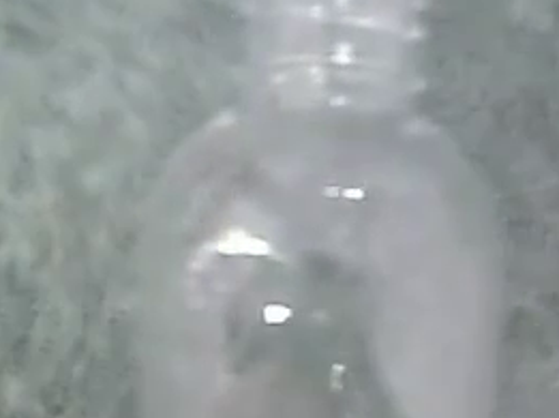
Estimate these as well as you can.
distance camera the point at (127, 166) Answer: The range from the camera to the point at (127, 166) is 140 millimeters.
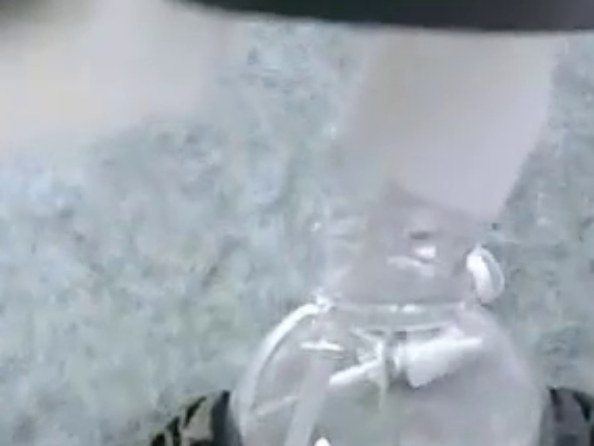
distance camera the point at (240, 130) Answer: The range from the camera to the point at (240, 130) is 355 millimeters.
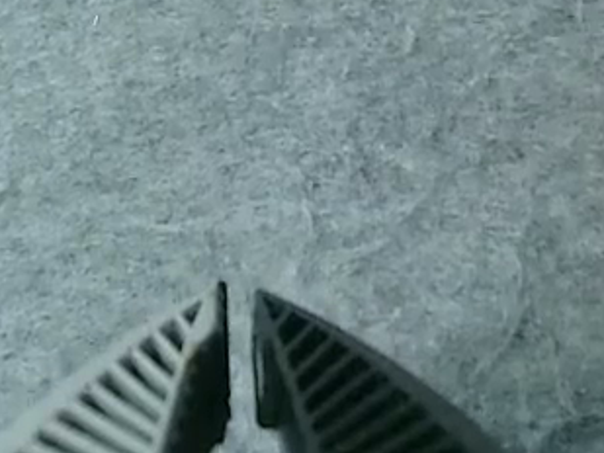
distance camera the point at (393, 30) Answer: The range from the camera to the point at (393, 30) is 351 millimeters.
